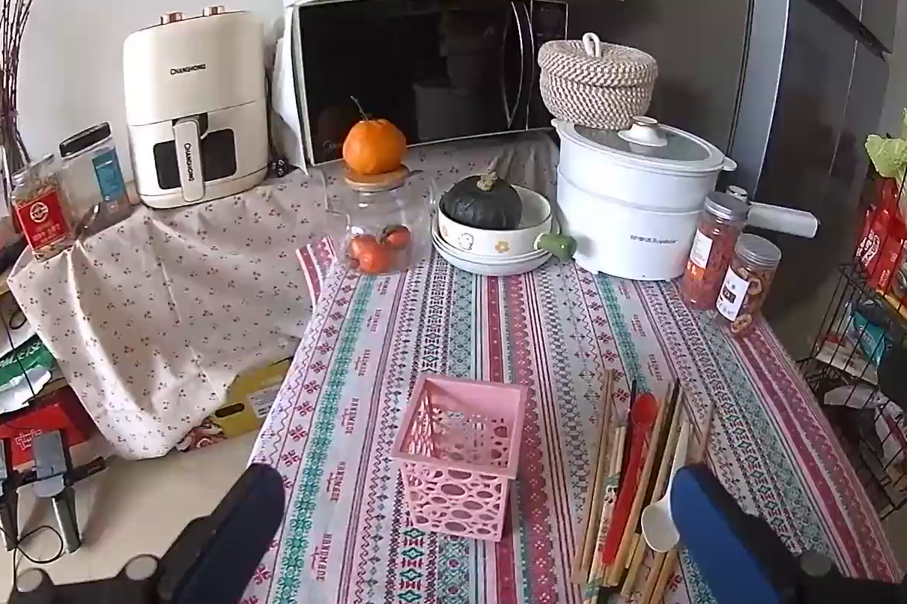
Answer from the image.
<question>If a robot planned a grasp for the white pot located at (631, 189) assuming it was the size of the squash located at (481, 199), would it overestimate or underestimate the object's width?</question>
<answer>underestimate</answer>
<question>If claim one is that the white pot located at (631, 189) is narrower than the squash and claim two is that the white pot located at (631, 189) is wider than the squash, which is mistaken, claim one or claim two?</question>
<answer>claim one</answer>
